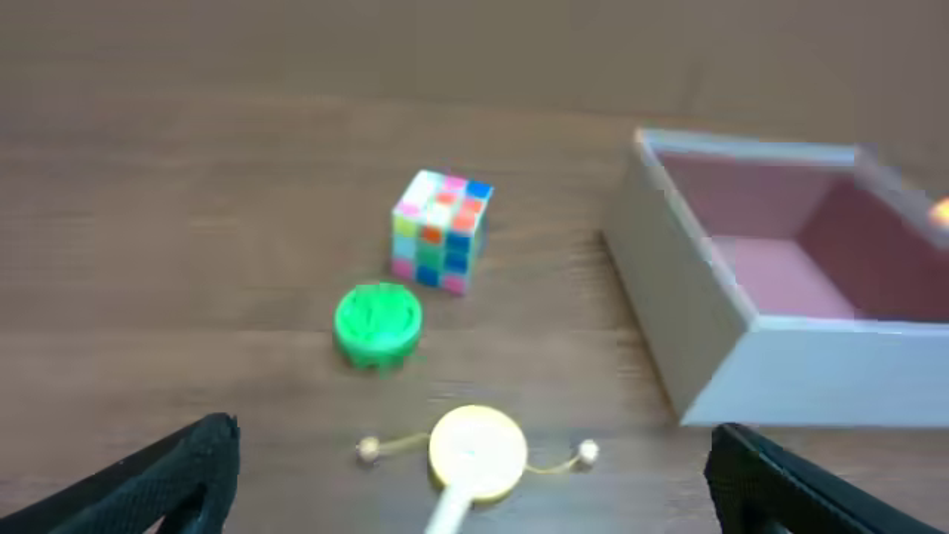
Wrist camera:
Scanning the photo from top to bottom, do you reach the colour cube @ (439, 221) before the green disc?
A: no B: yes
B
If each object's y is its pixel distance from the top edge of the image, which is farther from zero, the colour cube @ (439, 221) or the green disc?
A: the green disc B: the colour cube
A
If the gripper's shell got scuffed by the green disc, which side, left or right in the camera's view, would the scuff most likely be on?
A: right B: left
B
